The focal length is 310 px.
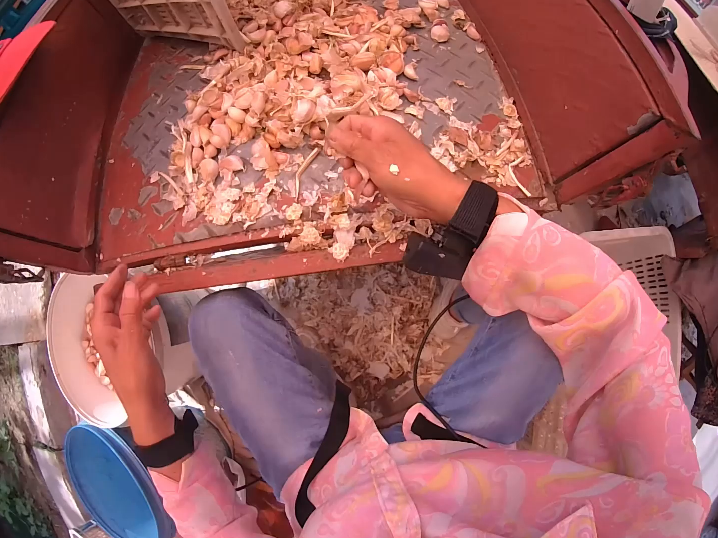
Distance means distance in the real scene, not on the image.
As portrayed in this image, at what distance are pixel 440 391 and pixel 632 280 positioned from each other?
0.274 metres

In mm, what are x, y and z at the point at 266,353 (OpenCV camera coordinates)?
(-107, 99, 340)

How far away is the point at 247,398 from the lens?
32.0cm

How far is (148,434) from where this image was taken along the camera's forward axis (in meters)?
0.187

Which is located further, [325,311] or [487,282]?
[325,311]

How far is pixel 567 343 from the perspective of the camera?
224mm

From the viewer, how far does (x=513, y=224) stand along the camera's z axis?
209mm

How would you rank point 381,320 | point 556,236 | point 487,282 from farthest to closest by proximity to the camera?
point 381,320, point 487,282, point 556,236

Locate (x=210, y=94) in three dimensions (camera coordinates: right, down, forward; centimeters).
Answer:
(-19.0, -23.1, 32.4)

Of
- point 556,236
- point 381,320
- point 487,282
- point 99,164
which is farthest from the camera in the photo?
point 381,320

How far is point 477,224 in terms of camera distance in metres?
0.194

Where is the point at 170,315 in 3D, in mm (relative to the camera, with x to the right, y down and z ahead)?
(-380, 94, 539)

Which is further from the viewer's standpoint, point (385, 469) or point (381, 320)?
point (381, 320)

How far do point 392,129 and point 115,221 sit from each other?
1.231ft

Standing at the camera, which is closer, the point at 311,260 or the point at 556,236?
the point at 556,236

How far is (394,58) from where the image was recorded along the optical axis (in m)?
0.348

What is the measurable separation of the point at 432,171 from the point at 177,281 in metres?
0.290

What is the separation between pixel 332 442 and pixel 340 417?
39 millimetres

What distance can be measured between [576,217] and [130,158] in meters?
1.054

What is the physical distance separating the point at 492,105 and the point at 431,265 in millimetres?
273

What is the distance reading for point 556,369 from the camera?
0.277 m

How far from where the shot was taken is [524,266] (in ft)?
0.717

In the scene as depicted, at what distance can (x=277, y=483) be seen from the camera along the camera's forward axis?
0.347 m
